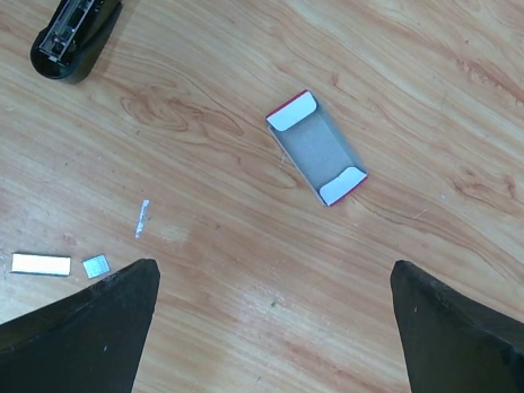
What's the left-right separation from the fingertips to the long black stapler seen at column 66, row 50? left by 5.0 inches
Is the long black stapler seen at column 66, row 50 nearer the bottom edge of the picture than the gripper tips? no
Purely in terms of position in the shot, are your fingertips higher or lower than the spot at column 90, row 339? higher
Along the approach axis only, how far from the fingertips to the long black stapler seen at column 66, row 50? ~6.3 inches
